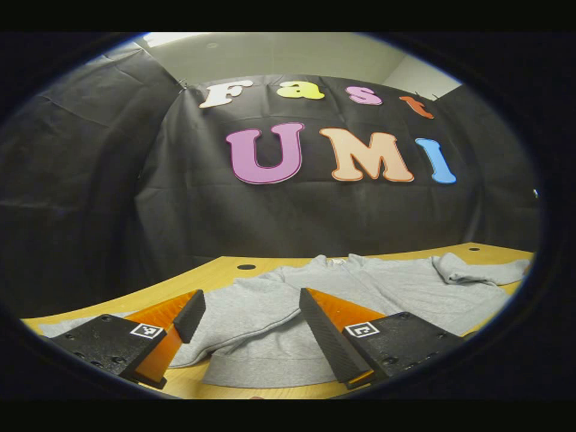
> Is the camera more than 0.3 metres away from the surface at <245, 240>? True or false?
True.
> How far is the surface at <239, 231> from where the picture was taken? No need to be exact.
It's about 72 centimetres away.
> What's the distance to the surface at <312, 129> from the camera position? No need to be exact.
Maybe 75 centimetres.
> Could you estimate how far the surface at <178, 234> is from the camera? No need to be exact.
It's roughly 67 centimetres from the lens.
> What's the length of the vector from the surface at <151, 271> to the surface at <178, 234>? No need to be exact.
About 23 centimetres apart.
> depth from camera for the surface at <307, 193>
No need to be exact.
It's roughly 73 centimetres from the lens.
